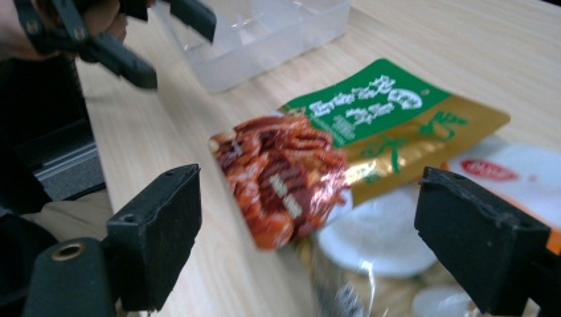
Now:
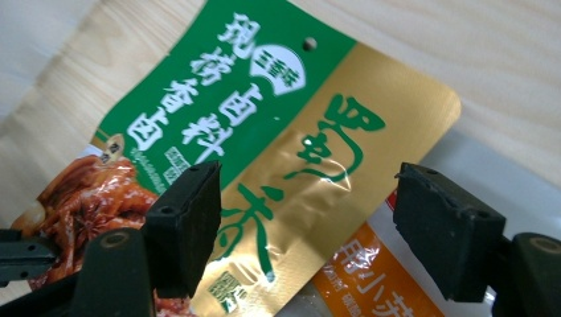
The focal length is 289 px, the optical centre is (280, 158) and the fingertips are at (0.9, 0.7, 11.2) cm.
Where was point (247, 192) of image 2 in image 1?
[386, 138]
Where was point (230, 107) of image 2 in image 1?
[375, 108]
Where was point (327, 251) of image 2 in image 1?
[433, 164]
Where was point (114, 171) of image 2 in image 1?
[296, 120]
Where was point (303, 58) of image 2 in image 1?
[421, 96]
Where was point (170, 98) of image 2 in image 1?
[337, 98]
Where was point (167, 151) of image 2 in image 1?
[334, 117]
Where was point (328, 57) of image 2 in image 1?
[436, 98]
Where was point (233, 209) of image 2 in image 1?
[376, 143]
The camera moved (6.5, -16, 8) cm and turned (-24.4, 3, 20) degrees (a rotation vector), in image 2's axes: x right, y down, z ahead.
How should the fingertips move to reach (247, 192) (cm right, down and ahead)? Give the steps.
Same point in image 1: (386, 138)
Lens distortion: small
With the camera's turn undone = (386, 138) rotated by (24.4, -3, -20) degrees = (346, -34)
Shift in y = -34 - 192 = -226 px
Pixels from centre = -34 - 158 = -192 px
Depth = (focal length × move down - pixels from centre × move ahead) / shift = (289 × (-16) - (-192) × 8) / (-226) = (-4624 - (-1536)) / (-226) = -3088 / (-226) = 13.7 cm
Right of the camera = (x - centre x) × depth / focal length = (247 - 280) × 13.7 / 289 = -1.6 cm
Down from the camera = (y - centre y) × depth / focal length = (192 - 158) × 13.7 / 289 = 1.6 cm
From the fingertips = (right, down, depth) - fingertips = (-1.6, 1.6, 13.7) - (0.9, 0.7, 11.2) = (-2.5, 0.9, 2.5) cm
Would closing now pinch that exact spot? no
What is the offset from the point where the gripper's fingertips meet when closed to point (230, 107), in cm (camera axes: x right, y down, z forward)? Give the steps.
Same point in image 1: (375, 108)
Lens distortion: small
With the camera's turn undone = (375, 108) rotated by (24.4, -3, -20) degrees = (326, -70)
Shift in y = -70 - 107 = -177 px
Pixels from centre = -70 - 158 = -228 px
Depth = (focal length × move down - pixels from centre × move ahead) / shift = (289 × (-16) - (-228) × 8) / (-177) = (-4624 - (-1824)) / (-177) = -2800 / (-177) = 15.8 cm
Right of the camera = (x - centre x) × depth / focal length = (230 - 280) × 15.8 / 289 = -2.7 cm
Down from the camera = (y - centre y) × depth / focal length = (107 - 158) × 15.8 / 289 = -2.8 cm
From the fingertips = (right, down, depth) - fingertips = (-2.7, -2.8, 15.8) - (0.9, 0.7, 11.2) = (-3.6, -3.5, 4.6) cm
Would closing now pinch that exact spot? no
